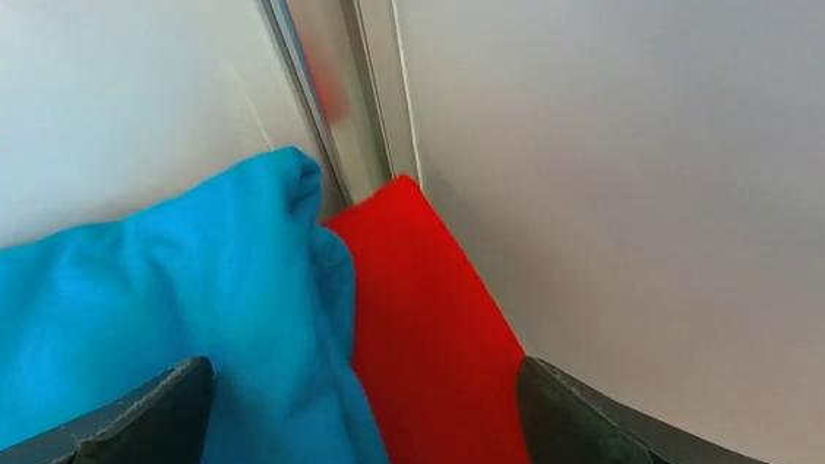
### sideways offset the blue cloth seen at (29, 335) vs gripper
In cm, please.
8.6 left

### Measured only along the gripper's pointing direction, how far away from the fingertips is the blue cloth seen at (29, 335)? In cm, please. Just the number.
0.7

